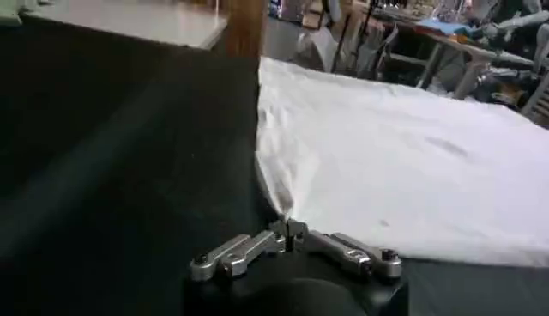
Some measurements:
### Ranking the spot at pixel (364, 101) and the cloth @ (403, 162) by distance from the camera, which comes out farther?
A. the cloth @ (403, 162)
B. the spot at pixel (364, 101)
B

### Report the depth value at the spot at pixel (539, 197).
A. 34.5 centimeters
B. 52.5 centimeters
A

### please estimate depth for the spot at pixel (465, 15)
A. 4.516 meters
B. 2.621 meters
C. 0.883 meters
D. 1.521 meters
B

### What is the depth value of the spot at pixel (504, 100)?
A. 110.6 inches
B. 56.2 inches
A

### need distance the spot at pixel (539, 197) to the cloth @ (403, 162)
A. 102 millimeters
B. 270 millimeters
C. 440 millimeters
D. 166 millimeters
D

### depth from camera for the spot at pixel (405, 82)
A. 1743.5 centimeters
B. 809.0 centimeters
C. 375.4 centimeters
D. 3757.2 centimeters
C

